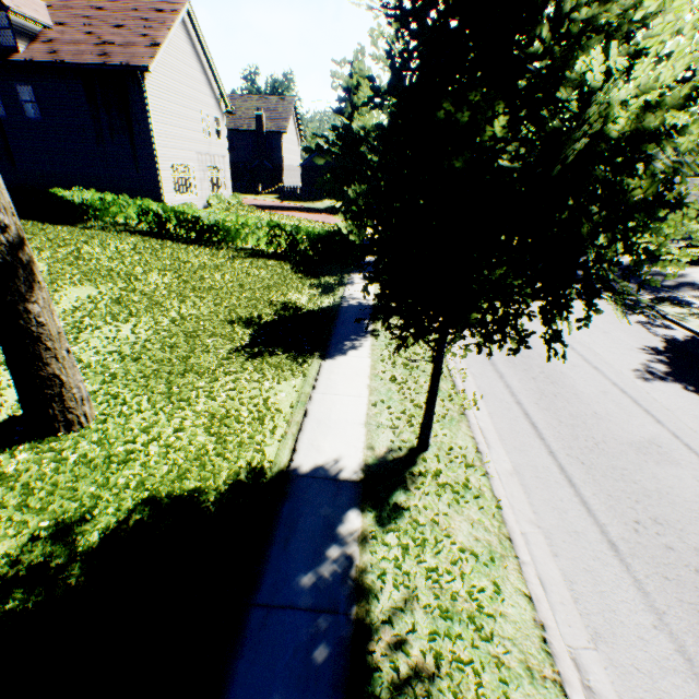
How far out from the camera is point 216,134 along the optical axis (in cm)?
2638

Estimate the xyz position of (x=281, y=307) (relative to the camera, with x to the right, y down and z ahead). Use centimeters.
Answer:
(-224, -138, 1146)

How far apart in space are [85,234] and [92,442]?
1421 centimetres

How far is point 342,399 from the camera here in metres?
7.12

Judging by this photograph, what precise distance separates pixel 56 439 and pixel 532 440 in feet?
25.8

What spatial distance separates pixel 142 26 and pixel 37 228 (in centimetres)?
1291

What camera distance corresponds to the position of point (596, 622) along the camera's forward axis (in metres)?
3.80

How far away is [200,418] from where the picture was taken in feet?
20.3

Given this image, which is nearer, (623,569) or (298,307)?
(623,569)

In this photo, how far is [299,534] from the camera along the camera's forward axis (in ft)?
14.5

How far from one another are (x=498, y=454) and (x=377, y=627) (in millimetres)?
3552

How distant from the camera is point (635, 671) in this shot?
342 cm

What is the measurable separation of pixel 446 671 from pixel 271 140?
5020 cm

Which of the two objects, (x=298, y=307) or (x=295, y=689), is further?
(x=298, y=307)

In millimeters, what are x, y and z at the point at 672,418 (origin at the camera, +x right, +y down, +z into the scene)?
(6709, 1442, 7266)

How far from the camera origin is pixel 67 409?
17.4ft

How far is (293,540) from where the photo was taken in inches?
171

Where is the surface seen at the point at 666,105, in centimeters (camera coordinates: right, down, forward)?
(206, -158, 227)

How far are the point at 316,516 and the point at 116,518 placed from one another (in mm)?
2482

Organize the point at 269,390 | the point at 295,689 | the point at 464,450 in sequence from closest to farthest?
the point at 295,689
the point at 464,450
the point at 269,390

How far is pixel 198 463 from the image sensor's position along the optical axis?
17.5ft

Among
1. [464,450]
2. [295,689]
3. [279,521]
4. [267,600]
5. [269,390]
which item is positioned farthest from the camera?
[269,390]

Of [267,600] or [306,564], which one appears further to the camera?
[306,564]
